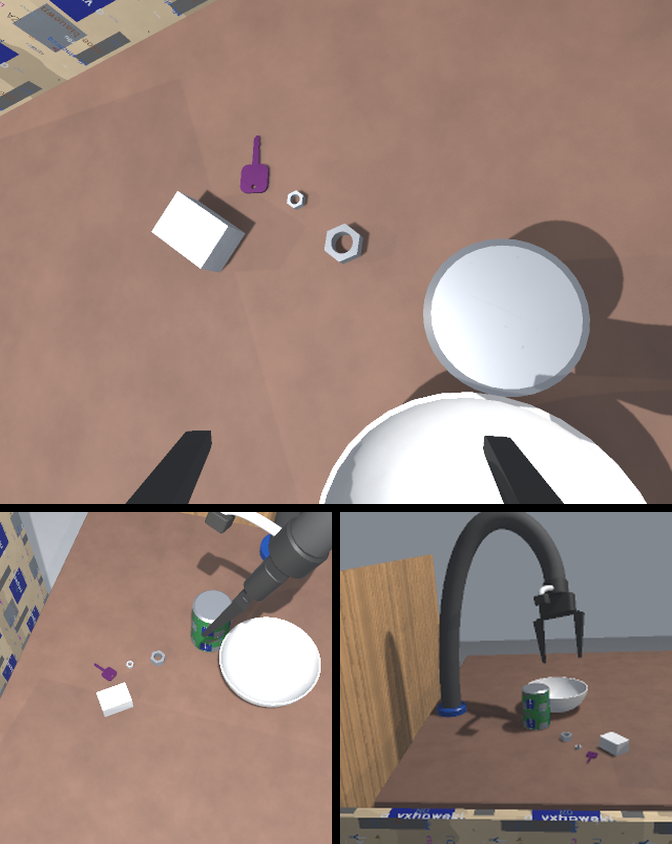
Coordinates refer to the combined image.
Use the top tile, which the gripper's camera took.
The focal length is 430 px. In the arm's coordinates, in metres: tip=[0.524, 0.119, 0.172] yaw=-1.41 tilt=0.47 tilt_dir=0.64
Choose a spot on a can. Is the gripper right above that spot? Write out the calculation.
Can: pixel (506, 317)
Going straight down, the gripper lands at: (400, 375)
Gap right in the picture ≈ 0.060 m
Gap up in the picture ≈ 0.042 m
Picture right, in the arm's axes = (cos(yaw), sin(yaw)) = (cos(-1.41), sin(-1.41)) = (0.160, -0.987)
Picture up, in the arm's axes = (-sin(yaw), cos(yaw)) = (0.987, 0.160)
Move = gap right * picture right + gap up * picture up = 0.060 * (0.160, -0.987) + 0.042 * (0.987, 0.160) = (0.051, -0.052) m
Target = tip + move = (0.524, 0.119) + (0.051, -0.052) = (0.575, 0.067) m
Length of the move = sqrt(0.051^2 + (-0.052)^2) = 0.073 m
Lined up (within 0.02 m)? 0.073 >= 0.02, so no
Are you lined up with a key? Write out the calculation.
Key: pixel (256, 174)
Going straight down, the gripper lands at: (400, 375)
Gap right in the picture ≈ -0.120 m
Gap up in the picture ≈ 0.160 m
Picture right, in the arm's axes = (cos(yaw), sin(yaw)) = (cos(-1.41), sin(-1.41)) = (0.160, -0.987)
Picture up, in the arm's axes = (-sin(yaw), cos(yaw)) = (0.987, 0.160)
Move = gap right * picture right + gap up * picture up = -0.120 * (0.160, -0.987) + 0.160 * (0.987, 0.160) = (0.139, 0.144) m
Target = tip + move = (0.524, 0.119) + (0.139, 0.144) = (0.663, 0.263) m
Length of the move = sqrt(0.139^2 + 0.144^2) = 0.200 m
Lined up (within 0.02 m)? 0.200 >= 0.02, so no
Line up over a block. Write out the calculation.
Block: pixel (197, 233)
Going straight down, the gripper lands at: (400, 375)
Gap right in the picture ≈ -0.154 m
Gap up in the picture ≈ 0.105 m
Picture right, in the arm's axes = (cos(yaw), sin(yaw)) = (cos(-1.41), sin(-1.41)) = (0.160, -0.987)
Picture up, in the arm's axes = (-sin(yaw), cos(yaw)) = (0.987, 0.160)
Move = gap right * picture right + gap up * picture up = -0.154 * (0.160, -0.987) + 0.105 * (0.987, 0.160) = (0.079, 0.169) m
Target = tip + move = (0.524, 0.119) + (0.079, 0.169) = (0.603, 0.288) m
Length of the move = sqrt(0.079^2 + 0.169^2) = 0.187 m
Lined up before the move (within 0.02 m)? 0.187 >= 0.02, so no
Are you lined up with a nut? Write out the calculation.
Nut: pixel (336, 236)
Going straight down, the gripper lands at: (400, 375)
Gap right in the picture ≈ -0.047 m
Gap up in the picture ≈ 0.103 m
Picture right, in the arm's axes = (cos(yaw), sin(yaw)) = (cos(-1.41), sin(-1.41)) = (0.160, -0.987)
Picture up, in the arm's axes = (-sin(yaw), cos(yaw)) = (0.987, 0.160)
Move = gap right * picture right + gap up * picture up = -0.047 * (0.160, -0.987) + 0.103 * (0.987, 0.160) = (0.094, 0.063) m
Target = tip + move = (0.524, 0.119) + (0.094, 0.063) = (0.618, 0.182) m
Length of the move = sqrt(0.094^2 + 0.063^2) = 0.113 m
Lined up (within 0.02 m)? 0.113 >= 0.02, so no
